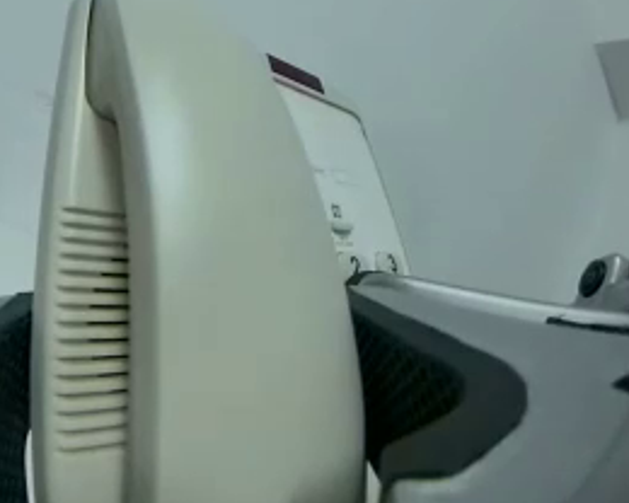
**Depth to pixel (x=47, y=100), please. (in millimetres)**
517 millimetres

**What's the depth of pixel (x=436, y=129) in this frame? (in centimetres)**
79.0 centimetres

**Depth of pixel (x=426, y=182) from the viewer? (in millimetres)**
819 millimetres

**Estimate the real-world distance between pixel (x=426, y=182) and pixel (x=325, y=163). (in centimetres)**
73.6 centimetres

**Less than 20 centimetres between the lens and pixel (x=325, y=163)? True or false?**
True

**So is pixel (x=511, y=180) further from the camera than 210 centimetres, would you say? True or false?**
False

